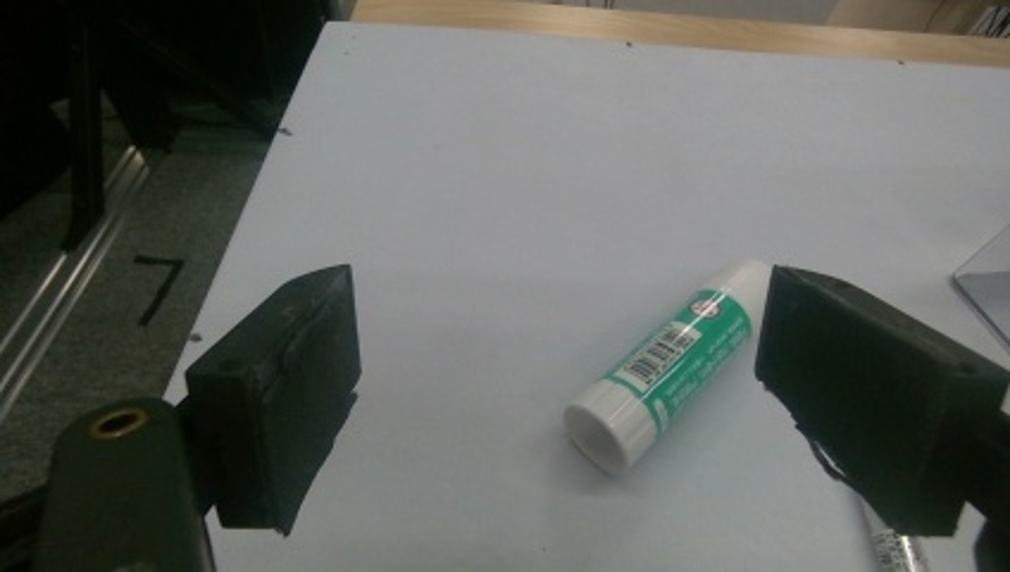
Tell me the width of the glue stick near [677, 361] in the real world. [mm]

22

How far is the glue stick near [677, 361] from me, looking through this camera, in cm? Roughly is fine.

16

